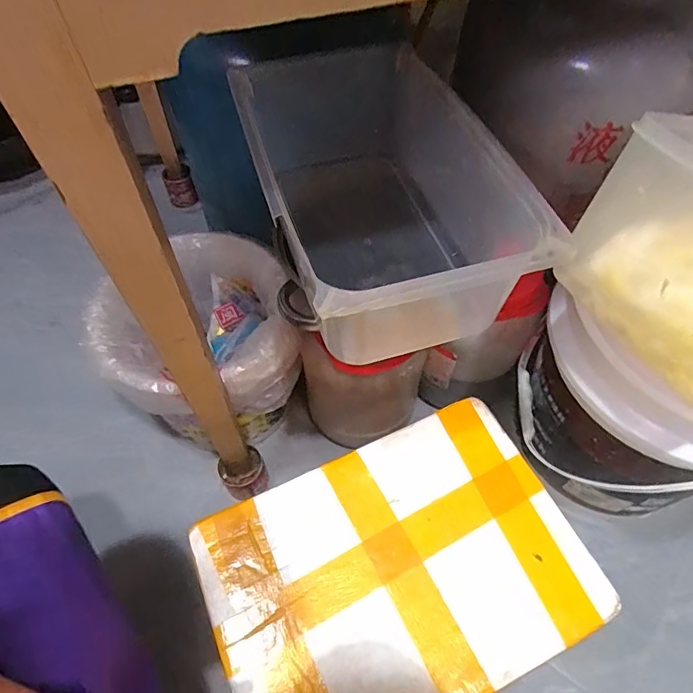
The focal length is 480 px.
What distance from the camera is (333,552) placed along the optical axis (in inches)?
19.59

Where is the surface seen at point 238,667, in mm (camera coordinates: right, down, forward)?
(-99, 293, 443)

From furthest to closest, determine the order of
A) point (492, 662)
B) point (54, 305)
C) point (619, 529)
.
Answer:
point (54, 305)
point (619, 529)
point (492, 662)

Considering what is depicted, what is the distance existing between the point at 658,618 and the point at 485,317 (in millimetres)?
551

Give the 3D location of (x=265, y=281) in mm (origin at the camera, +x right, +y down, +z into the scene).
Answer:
(-116, -94, 698)

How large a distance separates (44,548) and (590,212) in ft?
1.762

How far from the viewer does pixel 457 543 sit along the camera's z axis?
495 mm

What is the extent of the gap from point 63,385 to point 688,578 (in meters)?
1.043

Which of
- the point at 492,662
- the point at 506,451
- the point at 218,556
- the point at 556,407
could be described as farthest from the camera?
the point at 556,407

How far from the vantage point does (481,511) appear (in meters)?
0.512

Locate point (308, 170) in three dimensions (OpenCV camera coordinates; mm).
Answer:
(-46, -213, 587)

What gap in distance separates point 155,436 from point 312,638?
0.467 m

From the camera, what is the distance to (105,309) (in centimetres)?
62.4

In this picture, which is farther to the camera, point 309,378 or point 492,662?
point 309,378

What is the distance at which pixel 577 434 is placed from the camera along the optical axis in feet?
1.943

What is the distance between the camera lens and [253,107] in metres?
0.511

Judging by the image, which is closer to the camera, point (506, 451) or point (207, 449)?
point (506, 451)

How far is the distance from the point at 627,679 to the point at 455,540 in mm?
356

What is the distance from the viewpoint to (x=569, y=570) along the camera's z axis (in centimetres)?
48.3

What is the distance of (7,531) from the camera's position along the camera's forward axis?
15.14 inches

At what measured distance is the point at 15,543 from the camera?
1.267ft

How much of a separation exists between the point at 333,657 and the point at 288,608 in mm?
61

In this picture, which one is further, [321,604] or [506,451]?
[506,451]
